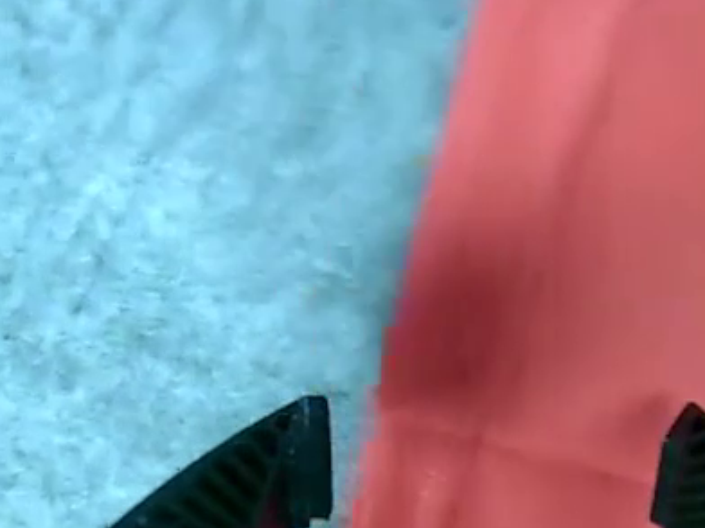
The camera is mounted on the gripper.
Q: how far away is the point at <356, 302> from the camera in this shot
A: ~137 millimeters
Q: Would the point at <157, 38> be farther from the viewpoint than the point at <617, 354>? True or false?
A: false
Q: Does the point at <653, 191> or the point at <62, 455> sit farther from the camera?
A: the point at <62, 455>
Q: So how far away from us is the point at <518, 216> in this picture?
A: ~126 millimeters
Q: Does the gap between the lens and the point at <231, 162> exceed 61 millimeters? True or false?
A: true
